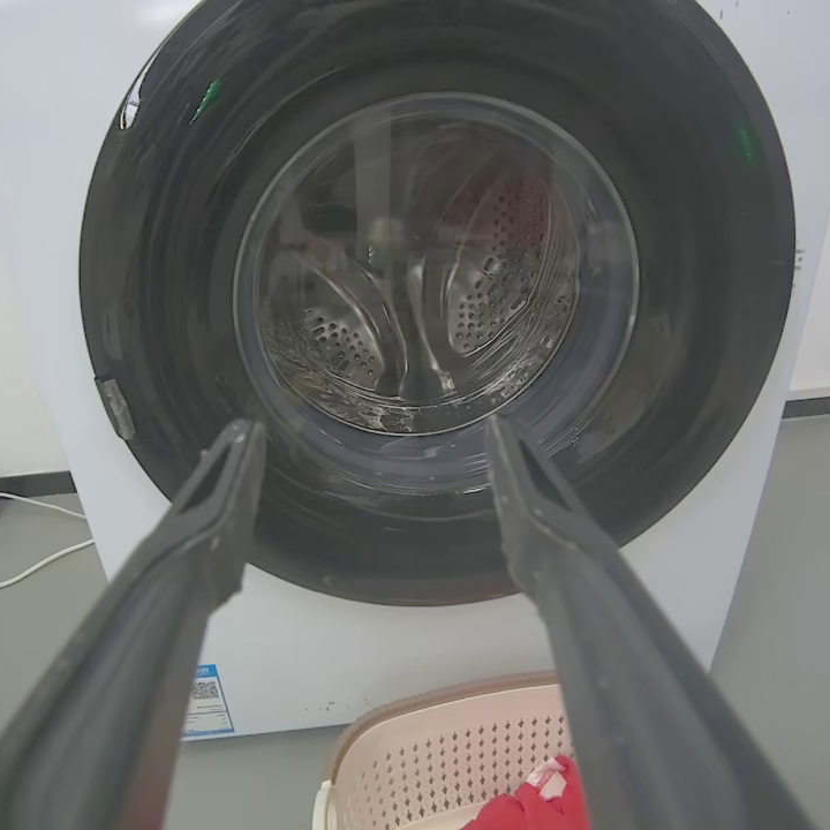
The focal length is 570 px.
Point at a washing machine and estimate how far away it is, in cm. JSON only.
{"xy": [383, 220], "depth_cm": 43.2}
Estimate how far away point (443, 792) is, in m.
0.536
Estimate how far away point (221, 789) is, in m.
0.591
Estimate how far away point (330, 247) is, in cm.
43.9
